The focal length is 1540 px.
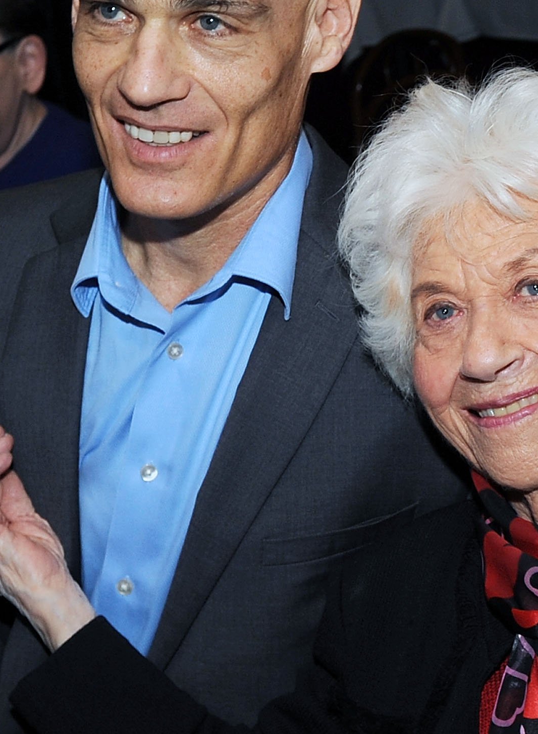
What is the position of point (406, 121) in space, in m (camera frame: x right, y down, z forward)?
(0.13, -0.24, 1.51)

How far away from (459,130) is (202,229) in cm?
29

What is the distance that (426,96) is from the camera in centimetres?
153

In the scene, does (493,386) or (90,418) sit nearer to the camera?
(493,386)

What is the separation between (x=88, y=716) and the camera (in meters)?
1.49

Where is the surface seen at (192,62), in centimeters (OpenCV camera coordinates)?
(-7, -29, 149)

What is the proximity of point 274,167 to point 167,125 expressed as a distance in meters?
0.16

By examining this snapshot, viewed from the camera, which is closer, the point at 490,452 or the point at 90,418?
the point at 490,452

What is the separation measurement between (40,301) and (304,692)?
0.52 m

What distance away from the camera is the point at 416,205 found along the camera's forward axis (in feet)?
4.80

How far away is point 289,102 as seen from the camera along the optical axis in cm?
157

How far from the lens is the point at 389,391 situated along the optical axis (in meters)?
1.58

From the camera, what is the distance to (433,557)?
1.52m

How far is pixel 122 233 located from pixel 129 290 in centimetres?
7

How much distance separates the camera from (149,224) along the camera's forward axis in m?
1.62

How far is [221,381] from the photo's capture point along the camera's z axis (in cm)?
162

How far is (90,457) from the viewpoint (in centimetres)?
167

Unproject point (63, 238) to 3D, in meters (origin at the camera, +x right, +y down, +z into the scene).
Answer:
(-0.23, -0.14, 1.73)

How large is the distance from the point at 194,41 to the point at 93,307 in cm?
33

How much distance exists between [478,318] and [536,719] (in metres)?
0.36
